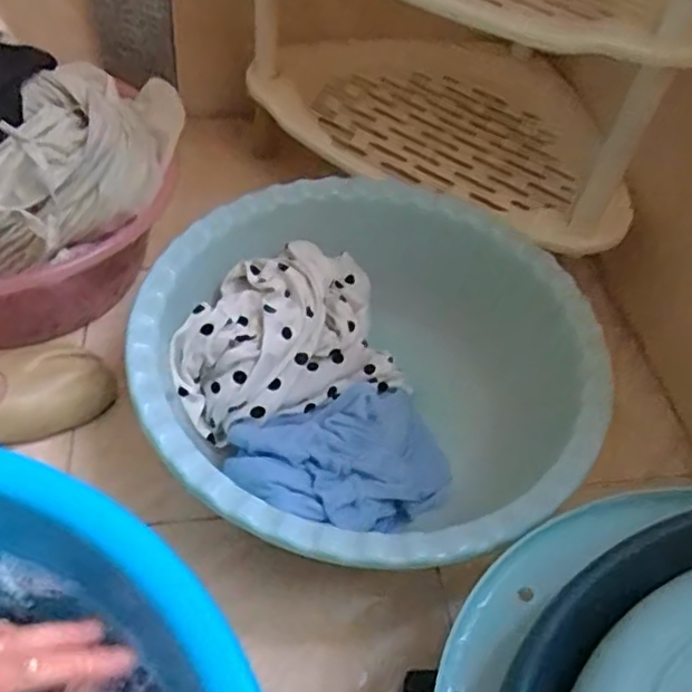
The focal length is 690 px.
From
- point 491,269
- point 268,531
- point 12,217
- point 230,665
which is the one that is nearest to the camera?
point 230,665

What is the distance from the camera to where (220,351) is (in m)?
0.560

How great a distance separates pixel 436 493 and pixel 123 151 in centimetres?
40.5

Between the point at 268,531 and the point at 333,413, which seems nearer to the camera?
the point at 268,531

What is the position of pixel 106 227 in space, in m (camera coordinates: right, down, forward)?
(-0.213, -0.106, 0.614)

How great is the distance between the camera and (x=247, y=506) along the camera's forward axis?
44.9 centimetres

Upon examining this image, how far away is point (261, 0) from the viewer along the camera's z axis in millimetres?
754

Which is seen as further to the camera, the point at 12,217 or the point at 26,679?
the point at 12,217

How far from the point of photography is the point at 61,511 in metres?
0.387

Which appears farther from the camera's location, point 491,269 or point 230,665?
point 491,269

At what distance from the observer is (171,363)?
21.68 inches

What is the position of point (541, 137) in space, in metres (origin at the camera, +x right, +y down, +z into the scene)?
(0.235, -0.250, 0.829)

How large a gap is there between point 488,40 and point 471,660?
70.1cm

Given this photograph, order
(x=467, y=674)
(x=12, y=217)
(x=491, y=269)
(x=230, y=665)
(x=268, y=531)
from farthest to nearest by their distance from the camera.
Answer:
1. (x=491, y=269)
2. (x=12, y=217)
3. (x=268, y=531)
4. (x=467, y=674)
5. (x=230, y=665)

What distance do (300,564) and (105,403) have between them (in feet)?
0.749

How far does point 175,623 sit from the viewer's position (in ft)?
1.178

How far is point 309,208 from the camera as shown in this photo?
0.659m

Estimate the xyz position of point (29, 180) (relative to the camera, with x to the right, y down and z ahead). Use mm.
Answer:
(-240, -126, 524)

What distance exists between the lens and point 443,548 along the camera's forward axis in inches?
17.37

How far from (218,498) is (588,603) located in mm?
229

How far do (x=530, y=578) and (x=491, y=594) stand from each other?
0.025 m

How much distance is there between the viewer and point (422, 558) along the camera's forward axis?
0.437m

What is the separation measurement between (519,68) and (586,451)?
22.25 inches
